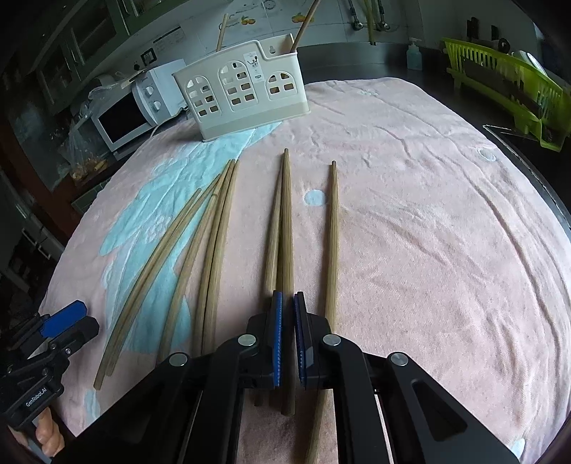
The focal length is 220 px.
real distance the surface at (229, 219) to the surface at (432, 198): 17.7 centimetres.
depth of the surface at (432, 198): 15.2 centimetres.
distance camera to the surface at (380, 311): 11.1 centimetres.
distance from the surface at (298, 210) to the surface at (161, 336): 14.6 centimetres.
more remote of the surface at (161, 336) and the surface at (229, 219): The surface at (229, 219).
